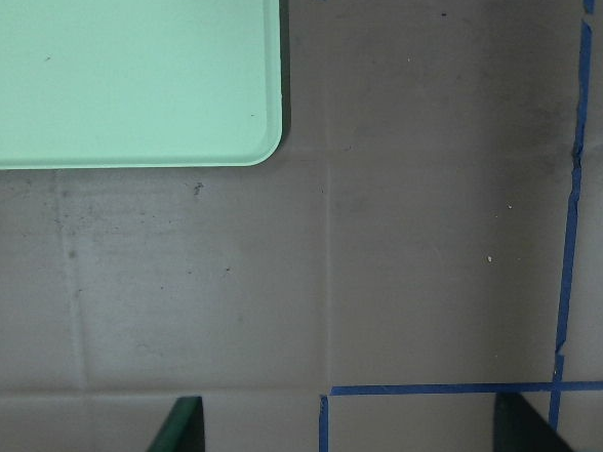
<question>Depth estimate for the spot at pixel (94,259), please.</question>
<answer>45.9cm</answer>
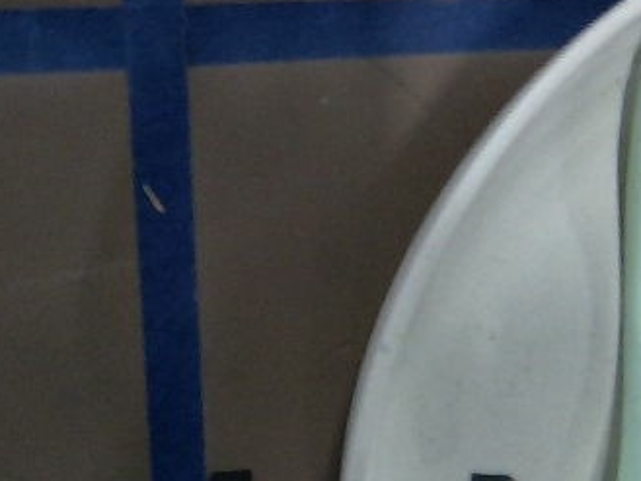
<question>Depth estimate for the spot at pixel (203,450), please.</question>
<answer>16.8cm</answer>
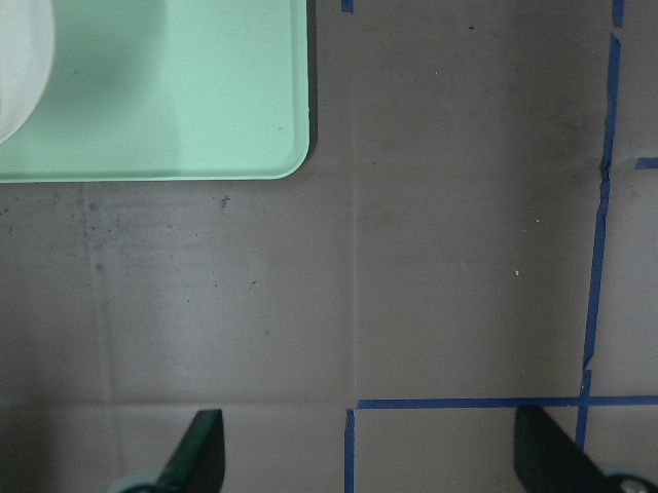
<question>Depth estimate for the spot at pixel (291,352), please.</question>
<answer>47.1cm</answer>
